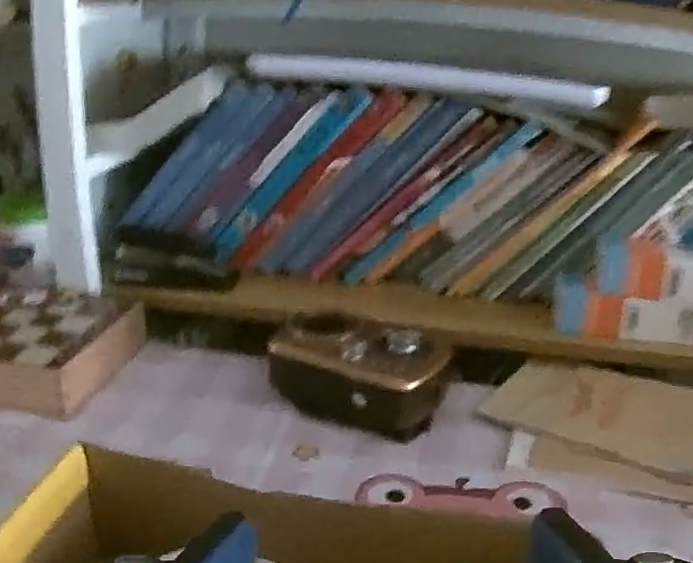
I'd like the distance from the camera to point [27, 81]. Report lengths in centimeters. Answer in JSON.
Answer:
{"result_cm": 93.4}
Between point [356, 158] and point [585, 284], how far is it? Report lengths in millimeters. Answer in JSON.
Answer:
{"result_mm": 237}
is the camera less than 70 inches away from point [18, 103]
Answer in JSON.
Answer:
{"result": true}
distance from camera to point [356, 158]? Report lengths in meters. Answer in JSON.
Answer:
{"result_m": 0.681}
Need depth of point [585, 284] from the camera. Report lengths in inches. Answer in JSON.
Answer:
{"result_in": 25.0}
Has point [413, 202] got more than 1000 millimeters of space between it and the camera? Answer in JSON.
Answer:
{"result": false}
